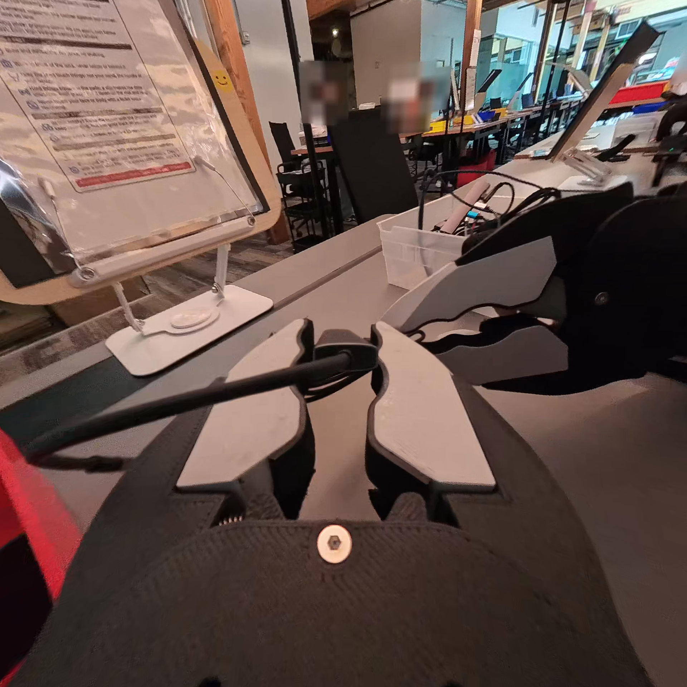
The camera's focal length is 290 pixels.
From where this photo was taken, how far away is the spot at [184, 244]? 33.2 centimetres
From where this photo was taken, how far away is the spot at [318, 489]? 22.7 centimetres
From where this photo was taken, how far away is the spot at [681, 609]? 15.3 centimetres
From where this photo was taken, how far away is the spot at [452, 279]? 13.8 centimetres
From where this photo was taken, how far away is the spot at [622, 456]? 22.0 centimetres
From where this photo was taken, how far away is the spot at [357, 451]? 24.8 centimetres
